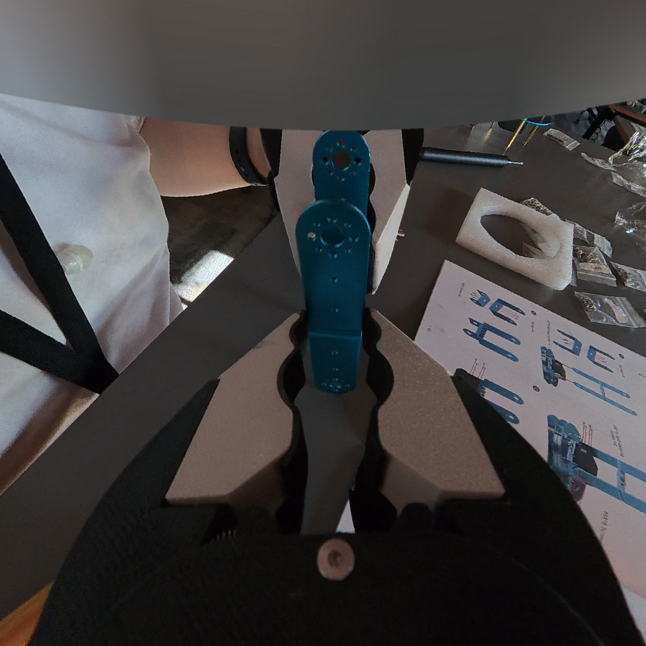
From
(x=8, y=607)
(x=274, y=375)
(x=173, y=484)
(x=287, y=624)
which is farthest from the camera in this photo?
(x=8, y=607)

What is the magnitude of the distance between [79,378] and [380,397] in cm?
16.9

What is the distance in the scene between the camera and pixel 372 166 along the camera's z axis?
180 millimetres

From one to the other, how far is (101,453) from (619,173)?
32.69 inches

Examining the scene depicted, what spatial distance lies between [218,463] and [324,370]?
0.096 m

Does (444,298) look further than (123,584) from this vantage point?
Yes

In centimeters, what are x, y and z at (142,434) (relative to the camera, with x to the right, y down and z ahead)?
(-9.4, 5.9, 16.6)

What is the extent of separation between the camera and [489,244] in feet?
1.034

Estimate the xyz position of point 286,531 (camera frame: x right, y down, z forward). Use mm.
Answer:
(-18, 103, 148)

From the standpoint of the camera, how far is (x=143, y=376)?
0.185 metres

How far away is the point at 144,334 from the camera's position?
0.785 ft

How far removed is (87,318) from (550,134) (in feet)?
2.622

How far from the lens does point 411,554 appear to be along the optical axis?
0.156 feet

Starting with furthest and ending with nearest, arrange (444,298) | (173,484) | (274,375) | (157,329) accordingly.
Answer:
(444,298), (157,329), (274,375), (173,484)

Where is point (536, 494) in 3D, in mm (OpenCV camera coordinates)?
(43, 35, 59)

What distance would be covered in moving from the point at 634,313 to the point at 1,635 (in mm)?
492

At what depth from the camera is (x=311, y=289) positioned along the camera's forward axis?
13.1 cm

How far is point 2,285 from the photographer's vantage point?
15.0 cm

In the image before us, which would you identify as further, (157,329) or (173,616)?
(157,329)

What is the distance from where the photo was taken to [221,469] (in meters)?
0.068

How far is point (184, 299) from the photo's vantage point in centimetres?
163.9

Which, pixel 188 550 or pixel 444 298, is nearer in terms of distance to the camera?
pixel 188 550

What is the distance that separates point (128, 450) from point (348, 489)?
0.379ft
